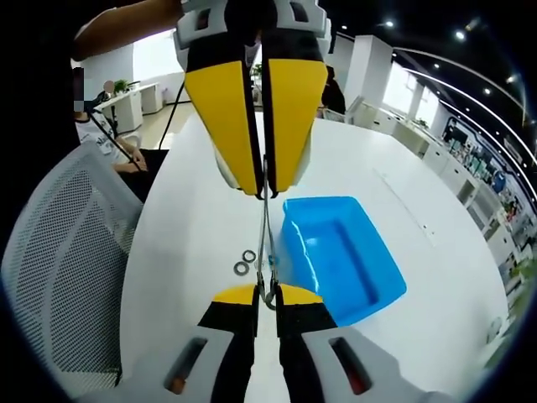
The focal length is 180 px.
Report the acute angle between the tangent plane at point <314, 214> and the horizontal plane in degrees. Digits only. 87
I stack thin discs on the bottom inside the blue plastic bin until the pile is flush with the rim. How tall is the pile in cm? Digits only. 5.1
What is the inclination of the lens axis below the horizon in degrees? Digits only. 42
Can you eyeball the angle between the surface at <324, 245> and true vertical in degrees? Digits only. 89
